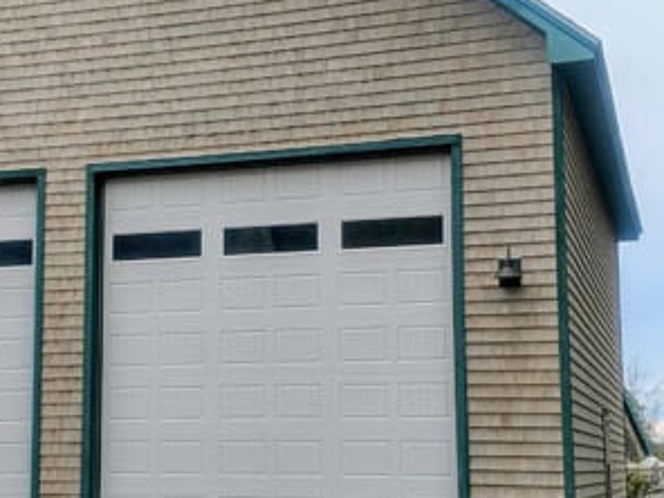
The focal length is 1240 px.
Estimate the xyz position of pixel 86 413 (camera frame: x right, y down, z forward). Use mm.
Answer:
(-1907, 1277, 9570)

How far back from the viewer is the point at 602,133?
35.2 feet

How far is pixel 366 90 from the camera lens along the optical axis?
9338 mm

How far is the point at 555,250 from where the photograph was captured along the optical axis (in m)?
8.88

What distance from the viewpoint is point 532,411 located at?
8.78 metres

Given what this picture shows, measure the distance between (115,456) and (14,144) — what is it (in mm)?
2672

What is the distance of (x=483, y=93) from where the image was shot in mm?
9072

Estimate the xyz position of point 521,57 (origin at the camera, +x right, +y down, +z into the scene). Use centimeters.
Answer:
(135, -138, 901)

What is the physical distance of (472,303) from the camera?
29.4ft

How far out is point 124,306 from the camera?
9.76m

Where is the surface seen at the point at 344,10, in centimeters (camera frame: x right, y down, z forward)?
(9, -182, 944)

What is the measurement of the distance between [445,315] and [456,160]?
112 cm

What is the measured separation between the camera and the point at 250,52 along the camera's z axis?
9.62 meters

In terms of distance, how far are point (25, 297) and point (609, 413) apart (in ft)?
19.5

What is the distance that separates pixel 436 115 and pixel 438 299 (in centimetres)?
134

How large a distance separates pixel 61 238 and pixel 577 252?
13.4 ft

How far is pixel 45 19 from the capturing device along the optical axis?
10.1 metres

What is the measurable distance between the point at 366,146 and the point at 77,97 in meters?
2.47
